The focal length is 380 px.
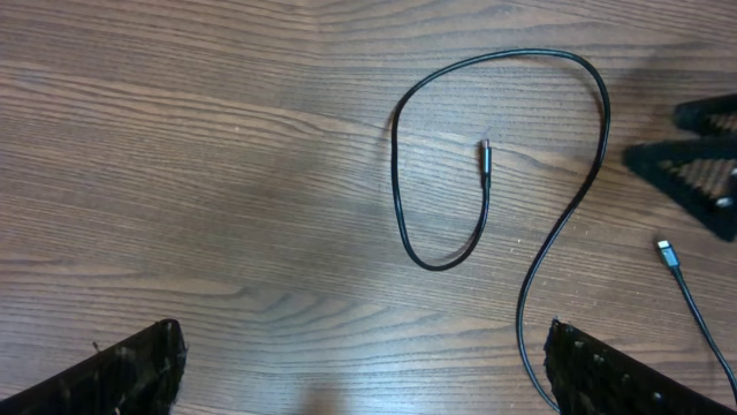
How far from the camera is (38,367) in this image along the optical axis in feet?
1.116

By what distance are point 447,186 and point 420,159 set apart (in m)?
0.034

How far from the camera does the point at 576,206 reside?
0.344 metres

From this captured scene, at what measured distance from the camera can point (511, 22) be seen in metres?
0.326

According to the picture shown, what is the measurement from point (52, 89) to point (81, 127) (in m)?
0.039

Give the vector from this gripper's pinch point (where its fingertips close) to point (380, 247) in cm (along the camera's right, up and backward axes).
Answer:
(1.1, -0.2, -24.5)

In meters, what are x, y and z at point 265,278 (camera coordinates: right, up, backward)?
(-0.095, -0.064, -0.339)

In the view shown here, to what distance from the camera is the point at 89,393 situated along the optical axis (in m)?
0.064

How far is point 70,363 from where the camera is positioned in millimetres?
341

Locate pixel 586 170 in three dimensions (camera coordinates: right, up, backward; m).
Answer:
(0.199, 0.035, -0.341)

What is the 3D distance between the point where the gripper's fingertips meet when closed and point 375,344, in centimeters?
27.0

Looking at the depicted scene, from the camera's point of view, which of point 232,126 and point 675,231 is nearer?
point 232,126

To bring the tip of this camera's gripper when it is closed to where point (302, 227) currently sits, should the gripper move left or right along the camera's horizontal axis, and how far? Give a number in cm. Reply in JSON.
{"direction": "left", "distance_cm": 5.9}

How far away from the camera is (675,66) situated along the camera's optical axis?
335 millimetres

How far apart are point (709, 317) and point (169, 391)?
0.468 meters

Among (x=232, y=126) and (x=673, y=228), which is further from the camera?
(x=673, y=228)

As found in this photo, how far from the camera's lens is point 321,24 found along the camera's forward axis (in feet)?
1.051

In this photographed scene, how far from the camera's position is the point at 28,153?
322 mm

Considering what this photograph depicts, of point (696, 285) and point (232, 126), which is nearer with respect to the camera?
point (232, 126)

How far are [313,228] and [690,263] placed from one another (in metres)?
0.358

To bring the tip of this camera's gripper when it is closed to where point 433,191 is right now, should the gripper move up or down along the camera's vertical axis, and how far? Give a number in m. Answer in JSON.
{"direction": "up", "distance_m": 0.048}

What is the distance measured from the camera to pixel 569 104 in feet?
1.099

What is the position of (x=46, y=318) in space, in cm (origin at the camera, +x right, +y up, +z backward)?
(-29.3, -10.1, -33.6)

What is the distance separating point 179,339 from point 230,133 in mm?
262

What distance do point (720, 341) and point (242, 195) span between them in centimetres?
47.7
